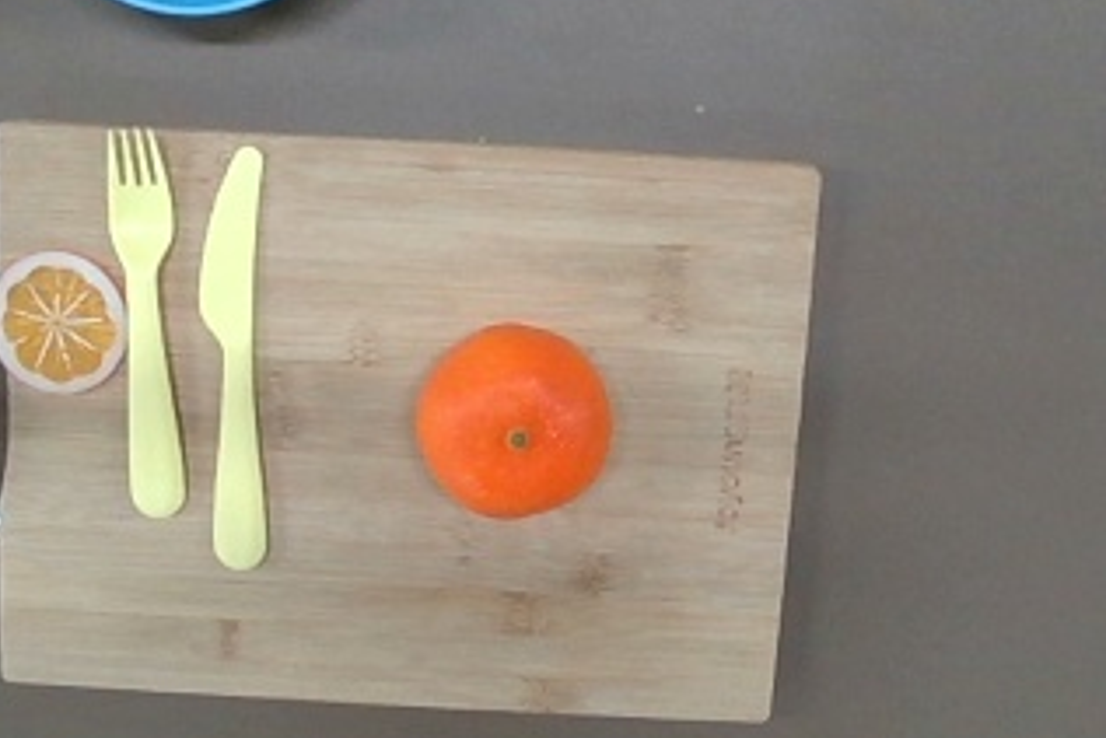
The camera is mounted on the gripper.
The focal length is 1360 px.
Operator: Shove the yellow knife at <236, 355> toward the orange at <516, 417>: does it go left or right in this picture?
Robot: right
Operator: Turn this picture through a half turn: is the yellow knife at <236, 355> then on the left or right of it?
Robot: right
